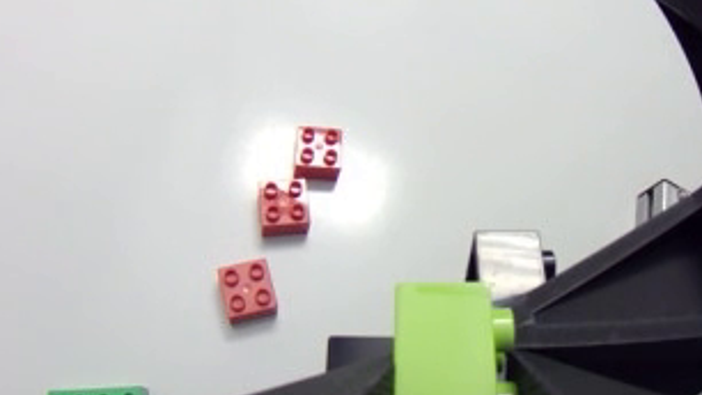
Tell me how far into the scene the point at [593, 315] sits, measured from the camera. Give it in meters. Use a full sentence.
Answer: The point at [593, 315] sits 0.117 m from the camera.
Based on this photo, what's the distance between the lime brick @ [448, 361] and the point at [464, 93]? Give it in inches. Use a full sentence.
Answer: The lime brick @ [448, 361] and the point at [464, 93] are 13.8 in apart.
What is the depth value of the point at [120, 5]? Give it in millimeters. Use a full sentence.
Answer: The point at [120, 5] has a depth from the camera of 400 mm.
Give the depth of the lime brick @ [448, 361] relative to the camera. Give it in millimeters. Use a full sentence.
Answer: The depth of the lime brick @ [448, 361] is 101 mm.
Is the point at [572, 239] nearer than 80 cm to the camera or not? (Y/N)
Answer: Y.
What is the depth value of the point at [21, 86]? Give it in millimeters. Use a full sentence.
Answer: Seen from the camera, the point at [21, 86] lies at a depth of 354 mm.
